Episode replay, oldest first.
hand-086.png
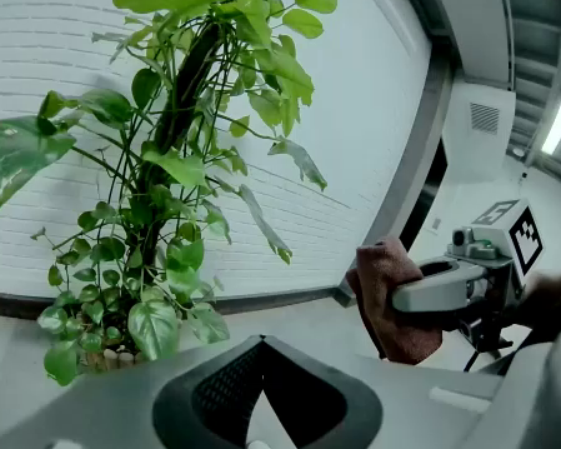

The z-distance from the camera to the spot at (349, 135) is 1.2 metres.
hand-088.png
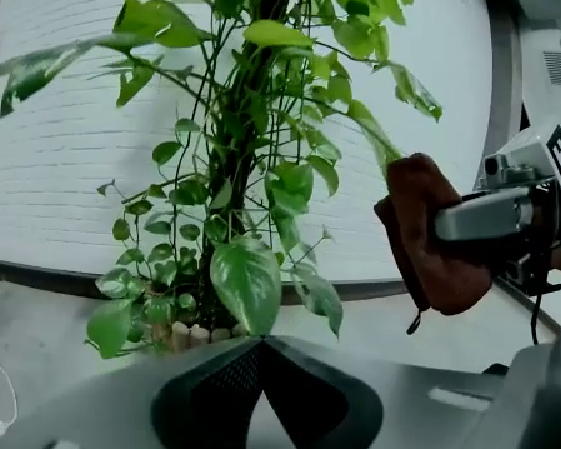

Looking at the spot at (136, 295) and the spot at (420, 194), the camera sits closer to the spot at (420, 194).
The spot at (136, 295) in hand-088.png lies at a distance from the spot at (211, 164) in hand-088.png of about 0.4 metres.
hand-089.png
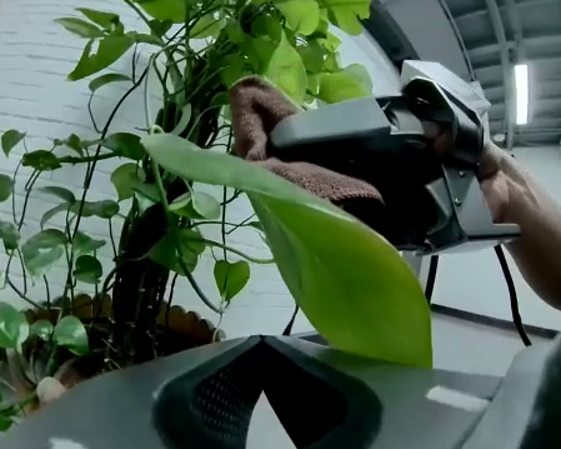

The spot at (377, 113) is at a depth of 0.1 metres.
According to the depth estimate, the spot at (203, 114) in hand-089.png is 0.3 metres from the camera.
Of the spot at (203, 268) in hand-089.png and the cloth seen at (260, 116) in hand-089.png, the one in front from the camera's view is the cloth seen at (260, 116) in hand-089.png.
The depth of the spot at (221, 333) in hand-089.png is 0.3 metres.
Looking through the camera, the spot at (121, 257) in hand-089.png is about 0.2 metres away.
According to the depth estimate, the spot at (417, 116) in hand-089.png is 0.1 metres from the camera.
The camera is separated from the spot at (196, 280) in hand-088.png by 0.5 metres.
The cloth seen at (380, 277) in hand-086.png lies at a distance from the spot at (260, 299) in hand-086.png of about 1.4 metres.
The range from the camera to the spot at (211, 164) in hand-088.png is 0.4 metres.
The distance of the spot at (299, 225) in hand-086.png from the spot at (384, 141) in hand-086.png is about 1.0 metres.
